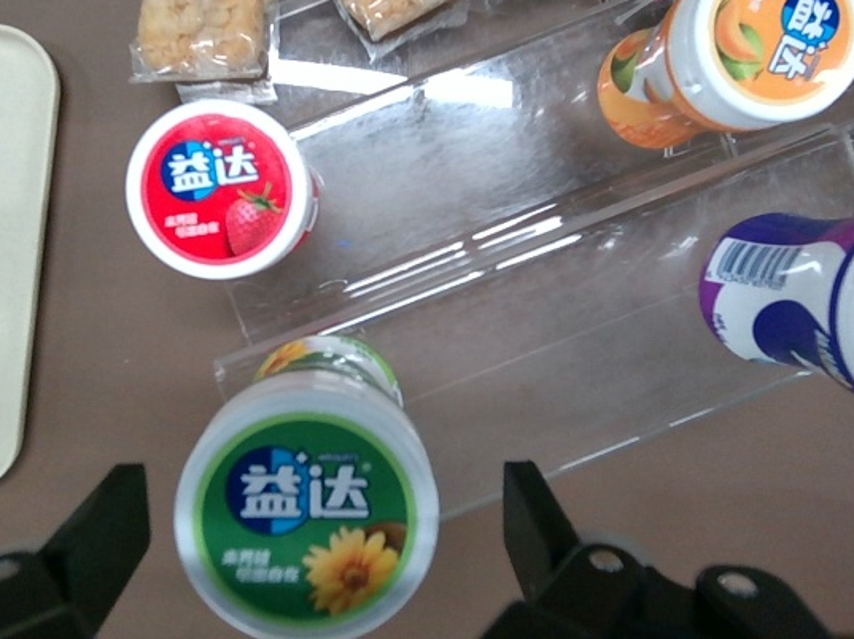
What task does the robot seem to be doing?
Picking up or sorting gum containers
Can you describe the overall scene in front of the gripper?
Several round-lidded gum containers in different colours sit on and around clear plastic trays on a brown surface. Wrapped snack pieces lie near the top, and part of a pale tray shows at the left edge. Two black gripper fingers reach in from the bottom.
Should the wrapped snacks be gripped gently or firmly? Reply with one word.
Gently
Compute the x-y correction (gripper frame, no approach) needed to point the gripper at the orange-lidded bottle at pixel [753, 32]. Tell me briefly.
Roughly 12.6 cm right and 11.7 cm up.
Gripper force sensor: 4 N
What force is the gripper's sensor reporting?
4 N
